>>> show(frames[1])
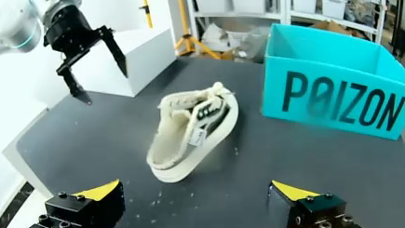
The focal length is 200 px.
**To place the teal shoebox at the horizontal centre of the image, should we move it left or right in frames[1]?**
left

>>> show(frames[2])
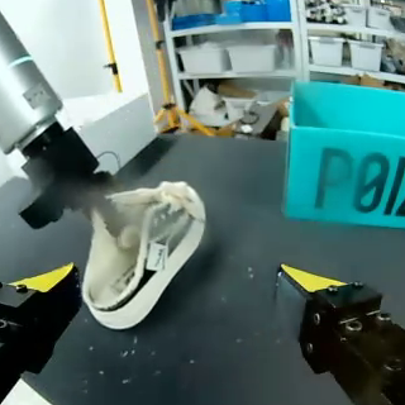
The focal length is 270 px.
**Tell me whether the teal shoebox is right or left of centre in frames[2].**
right

